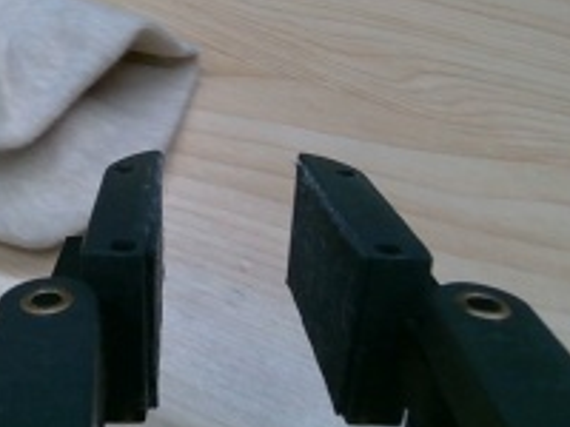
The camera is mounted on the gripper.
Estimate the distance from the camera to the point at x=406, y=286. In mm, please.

Somewhere near 78 mm.

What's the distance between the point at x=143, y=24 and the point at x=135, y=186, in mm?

I get 96 mm.

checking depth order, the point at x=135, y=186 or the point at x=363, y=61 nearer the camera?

The point at x=135, y=186, by the look of it.

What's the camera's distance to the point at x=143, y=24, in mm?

I'd estimate 170 mm.

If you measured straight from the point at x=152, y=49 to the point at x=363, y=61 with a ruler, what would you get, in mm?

Roughly 78 mm in a straight line.

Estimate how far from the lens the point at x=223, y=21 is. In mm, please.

Maybe 227 mm.

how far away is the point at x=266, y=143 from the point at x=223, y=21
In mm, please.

The distance is about 63 mm.

